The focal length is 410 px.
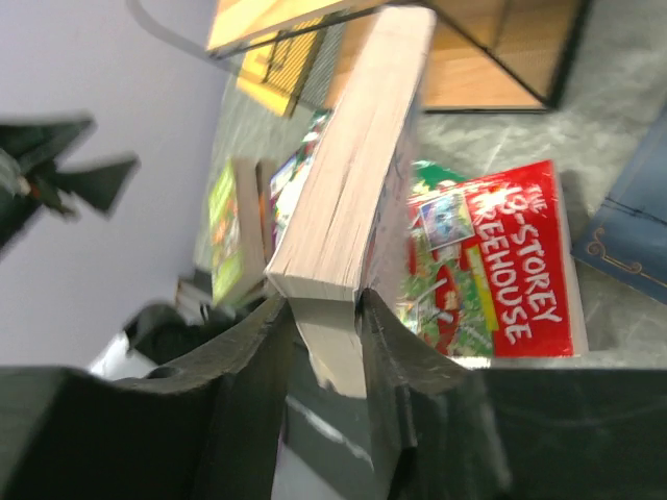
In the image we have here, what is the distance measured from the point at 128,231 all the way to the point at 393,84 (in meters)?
0.757

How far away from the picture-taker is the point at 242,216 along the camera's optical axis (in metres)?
0.577

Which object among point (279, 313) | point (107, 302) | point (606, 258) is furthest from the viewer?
point (107, 302)

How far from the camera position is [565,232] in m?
0.259

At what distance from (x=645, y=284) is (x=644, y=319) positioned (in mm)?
27

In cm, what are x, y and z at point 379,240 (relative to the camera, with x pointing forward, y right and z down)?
(13.9, 1.3, -0.3)

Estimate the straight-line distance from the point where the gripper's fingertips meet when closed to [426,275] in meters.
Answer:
0.187

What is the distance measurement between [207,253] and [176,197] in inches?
5.85

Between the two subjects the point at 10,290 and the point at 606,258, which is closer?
the point at 606,258

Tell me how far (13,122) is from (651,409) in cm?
50.9

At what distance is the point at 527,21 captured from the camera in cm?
31.1

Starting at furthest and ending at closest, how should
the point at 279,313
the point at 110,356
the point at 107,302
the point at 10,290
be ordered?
the point at 107,302, the point at 10,290, the point at 110,356, the point at 279,313

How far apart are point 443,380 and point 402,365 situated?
0.011m

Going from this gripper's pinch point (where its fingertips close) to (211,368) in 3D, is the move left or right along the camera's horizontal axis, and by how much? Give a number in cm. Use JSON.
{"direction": "left", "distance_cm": 2.0}

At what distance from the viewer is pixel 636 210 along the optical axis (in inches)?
9.37

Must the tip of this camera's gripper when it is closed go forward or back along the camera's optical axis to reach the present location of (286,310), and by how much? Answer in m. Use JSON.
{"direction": "back", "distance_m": 0.026}

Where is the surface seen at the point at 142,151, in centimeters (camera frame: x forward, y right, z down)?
(78.1, -38.3, -18.5)

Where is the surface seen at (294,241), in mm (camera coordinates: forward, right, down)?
(121, -14, -2)

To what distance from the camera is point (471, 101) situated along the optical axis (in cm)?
34.5

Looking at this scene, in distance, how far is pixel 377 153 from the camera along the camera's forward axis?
142 millimetres

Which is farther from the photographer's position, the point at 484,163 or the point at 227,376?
the point at 484,163

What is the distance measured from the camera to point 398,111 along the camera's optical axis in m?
0.153

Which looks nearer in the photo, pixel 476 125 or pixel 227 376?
pixel 227 376

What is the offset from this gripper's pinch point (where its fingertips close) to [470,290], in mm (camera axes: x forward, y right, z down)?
(146, 98, 12)

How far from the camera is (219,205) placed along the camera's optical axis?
0.657 meters

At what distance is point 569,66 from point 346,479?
41.4cm

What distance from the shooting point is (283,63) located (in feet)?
2.005
